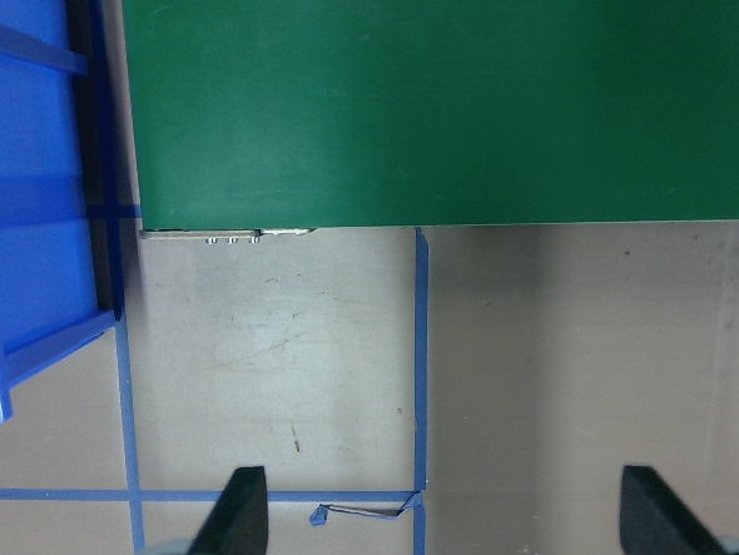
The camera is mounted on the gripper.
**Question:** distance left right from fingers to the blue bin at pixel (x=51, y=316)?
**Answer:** 0.252 m left

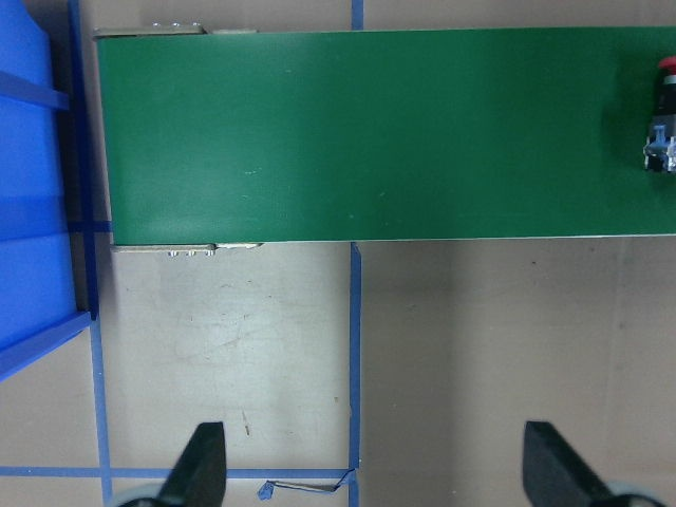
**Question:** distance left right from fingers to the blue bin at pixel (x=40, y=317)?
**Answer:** 0.253 m left

